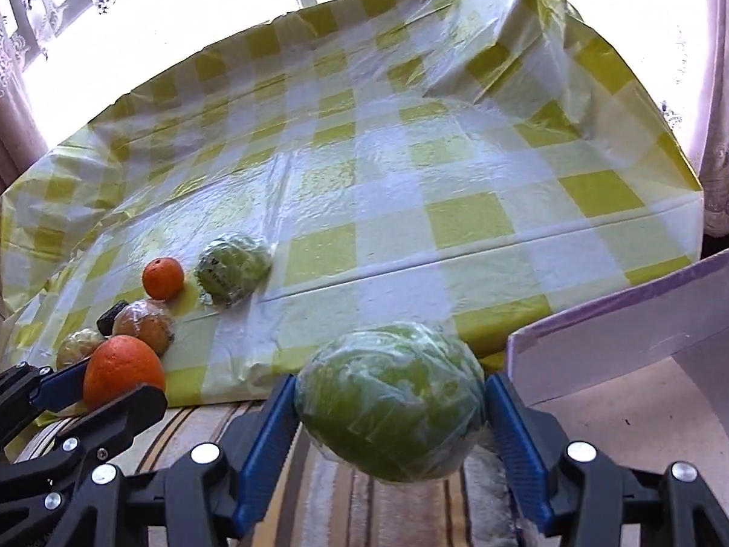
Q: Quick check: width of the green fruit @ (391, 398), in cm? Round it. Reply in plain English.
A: A gripper closing on the green fruit @ (391, 398) needs an opening of about 6 centimeters.
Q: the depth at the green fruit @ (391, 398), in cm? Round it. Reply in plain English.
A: From where the picture was taken, the green fruit @ (391, 398) is about 10 centimeters away.
